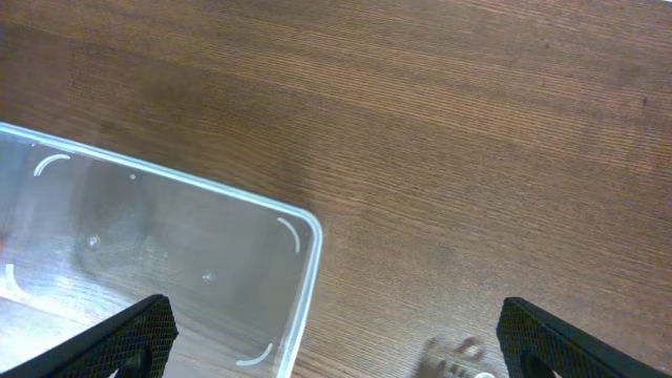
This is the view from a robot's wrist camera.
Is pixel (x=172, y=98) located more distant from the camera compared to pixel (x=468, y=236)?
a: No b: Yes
b
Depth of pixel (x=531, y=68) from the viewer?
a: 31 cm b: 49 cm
a
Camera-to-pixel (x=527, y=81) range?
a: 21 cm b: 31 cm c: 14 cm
b
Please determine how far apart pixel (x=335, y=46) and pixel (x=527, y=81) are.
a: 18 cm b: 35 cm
a
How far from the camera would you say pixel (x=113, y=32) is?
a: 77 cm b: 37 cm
b
